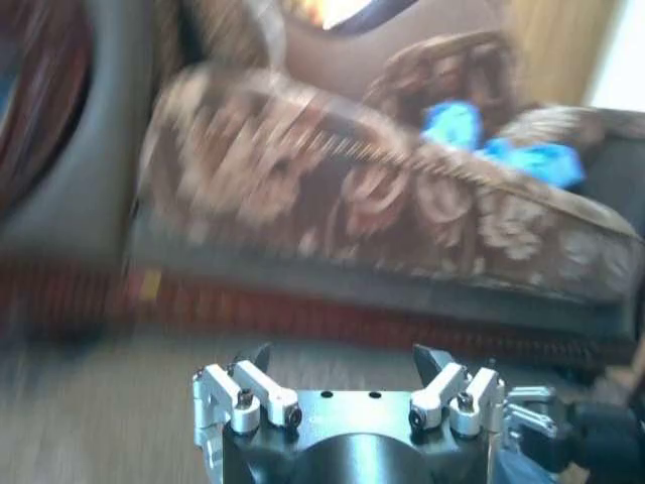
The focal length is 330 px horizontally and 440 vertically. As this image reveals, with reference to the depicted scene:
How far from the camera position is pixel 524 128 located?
4.113ft

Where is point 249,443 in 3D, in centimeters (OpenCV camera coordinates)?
(-2.8, 5.3, 11.7)

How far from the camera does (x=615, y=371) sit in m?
1.172

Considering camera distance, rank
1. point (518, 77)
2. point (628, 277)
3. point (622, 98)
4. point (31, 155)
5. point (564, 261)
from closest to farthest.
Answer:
point (31, 155) < point (564, 261) < point (628, 277) < point (518, 77) < point (622, 98)

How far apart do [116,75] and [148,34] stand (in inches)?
2.80

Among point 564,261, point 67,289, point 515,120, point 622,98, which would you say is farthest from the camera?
point 622,98

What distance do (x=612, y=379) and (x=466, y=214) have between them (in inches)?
38.52

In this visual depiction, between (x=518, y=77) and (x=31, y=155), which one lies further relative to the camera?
(x=518, y=77)

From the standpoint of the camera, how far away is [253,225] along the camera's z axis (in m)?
0.563

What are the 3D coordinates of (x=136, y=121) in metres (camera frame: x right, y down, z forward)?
(-0.313, -0.152, 0.535)

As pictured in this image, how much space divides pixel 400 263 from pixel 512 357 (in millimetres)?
553

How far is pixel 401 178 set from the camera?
64.0cm

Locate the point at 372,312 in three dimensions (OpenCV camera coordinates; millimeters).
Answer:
(109, 121, 790)

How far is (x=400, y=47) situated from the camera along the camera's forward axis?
1.527 meters

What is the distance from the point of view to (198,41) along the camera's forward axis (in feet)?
2.051

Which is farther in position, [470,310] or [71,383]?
[470,310]

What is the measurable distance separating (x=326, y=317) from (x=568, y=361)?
87.3 cm

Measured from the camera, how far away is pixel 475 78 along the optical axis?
4.599ft

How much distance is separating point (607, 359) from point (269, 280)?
1199 mm

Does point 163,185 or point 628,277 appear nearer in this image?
point 163,185

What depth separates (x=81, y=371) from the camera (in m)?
0.617

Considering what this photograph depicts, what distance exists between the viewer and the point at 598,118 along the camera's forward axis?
113.2 centimetres

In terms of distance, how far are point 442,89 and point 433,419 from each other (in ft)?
4.542
